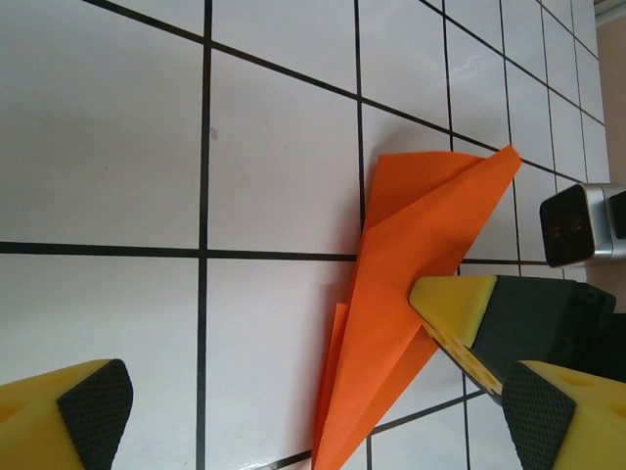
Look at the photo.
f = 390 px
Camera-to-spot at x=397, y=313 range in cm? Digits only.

20.0

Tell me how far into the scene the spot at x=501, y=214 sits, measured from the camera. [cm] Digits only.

34.0

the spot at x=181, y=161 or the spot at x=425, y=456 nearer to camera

spot at x=181, y=161

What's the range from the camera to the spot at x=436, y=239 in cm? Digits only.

20.3

